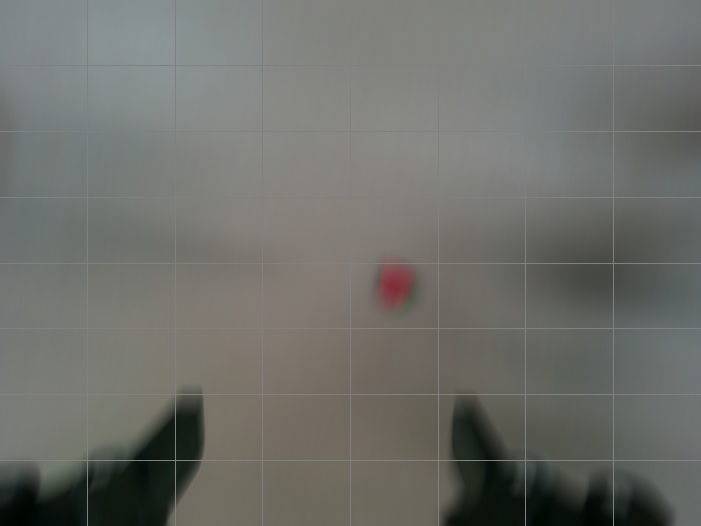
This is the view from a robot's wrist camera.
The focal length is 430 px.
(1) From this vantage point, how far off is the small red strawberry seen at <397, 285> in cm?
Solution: 40.2 cm
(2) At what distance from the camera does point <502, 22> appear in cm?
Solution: 34.3 cm
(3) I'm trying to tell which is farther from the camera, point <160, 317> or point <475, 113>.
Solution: Point <160, 317>
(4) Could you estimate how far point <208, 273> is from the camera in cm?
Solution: 40.5 cm
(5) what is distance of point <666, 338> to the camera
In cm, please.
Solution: 41.8 cm
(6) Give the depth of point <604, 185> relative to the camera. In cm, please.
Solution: 38.0 cm
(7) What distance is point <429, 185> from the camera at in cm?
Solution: 38.0 cm
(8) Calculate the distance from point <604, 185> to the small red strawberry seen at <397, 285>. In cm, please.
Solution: 20.7 cm
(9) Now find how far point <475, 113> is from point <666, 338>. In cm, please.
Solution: 29.4 cm
